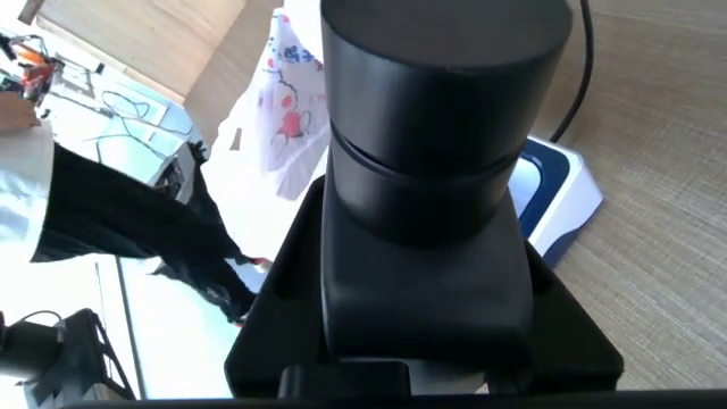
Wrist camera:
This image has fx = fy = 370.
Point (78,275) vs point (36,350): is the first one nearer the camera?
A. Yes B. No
B
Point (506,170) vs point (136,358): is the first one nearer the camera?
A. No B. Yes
B
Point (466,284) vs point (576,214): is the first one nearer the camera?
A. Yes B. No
A
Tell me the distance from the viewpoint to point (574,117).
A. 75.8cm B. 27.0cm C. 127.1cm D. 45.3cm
B
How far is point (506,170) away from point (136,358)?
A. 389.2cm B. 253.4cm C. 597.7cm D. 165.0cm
B
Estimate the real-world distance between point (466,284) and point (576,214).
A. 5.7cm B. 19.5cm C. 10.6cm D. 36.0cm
B
